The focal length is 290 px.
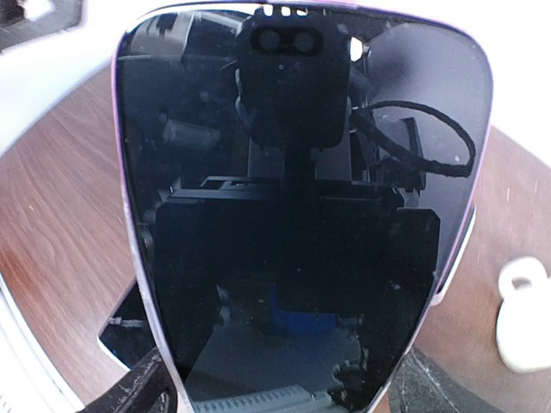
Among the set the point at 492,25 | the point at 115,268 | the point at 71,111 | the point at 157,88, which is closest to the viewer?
the point at 157,88

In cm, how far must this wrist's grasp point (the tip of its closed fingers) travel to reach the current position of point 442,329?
25.8

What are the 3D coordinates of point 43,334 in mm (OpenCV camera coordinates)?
(-280, 154, 242)

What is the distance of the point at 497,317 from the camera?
26.6cm

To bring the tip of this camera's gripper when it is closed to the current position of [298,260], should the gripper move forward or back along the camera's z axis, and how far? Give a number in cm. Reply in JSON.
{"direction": "back", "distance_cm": 2.3}

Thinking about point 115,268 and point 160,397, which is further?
point 115,268

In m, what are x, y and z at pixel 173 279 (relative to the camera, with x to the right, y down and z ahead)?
(-0.026, 0.019, 0.068)

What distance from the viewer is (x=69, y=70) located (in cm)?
45.7

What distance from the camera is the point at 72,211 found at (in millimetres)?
325

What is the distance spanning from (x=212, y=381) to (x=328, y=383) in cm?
4.0

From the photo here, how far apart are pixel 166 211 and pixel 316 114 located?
0.125 feet

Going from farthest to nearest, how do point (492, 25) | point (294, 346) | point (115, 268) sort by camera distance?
point (492, 25) > point (115, 268) > point (294, 346)

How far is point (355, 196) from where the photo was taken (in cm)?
6.3

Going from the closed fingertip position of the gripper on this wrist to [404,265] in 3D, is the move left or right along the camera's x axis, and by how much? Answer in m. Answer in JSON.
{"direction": "right", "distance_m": 0.030}

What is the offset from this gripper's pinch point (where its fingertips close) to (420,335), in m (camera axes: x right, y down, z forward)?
(0.147, 0.084, 0.170)

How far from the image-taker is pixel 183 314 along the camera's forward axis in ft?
0.24

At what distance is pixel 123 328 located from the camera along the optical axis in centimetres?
25.5

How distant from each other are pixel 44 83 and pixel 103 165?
0.30 m

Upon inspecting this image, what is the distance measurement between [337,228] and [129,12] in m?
0.71

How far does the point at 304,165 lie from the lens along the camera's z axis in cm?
6.0

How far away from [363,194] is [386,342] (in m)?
0.05

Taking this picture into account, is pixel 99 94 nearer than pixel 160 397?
No

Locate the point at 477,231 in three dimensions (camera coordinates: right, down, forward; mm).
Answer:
(261, 35, 324)

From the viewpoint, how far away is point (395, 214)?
0.06 metres

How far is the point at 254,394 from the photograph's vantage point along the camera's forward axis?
0.09 metres

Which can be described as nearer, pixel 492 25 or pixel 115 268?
pixel 115 268

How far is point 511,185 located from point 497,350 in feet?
0.86
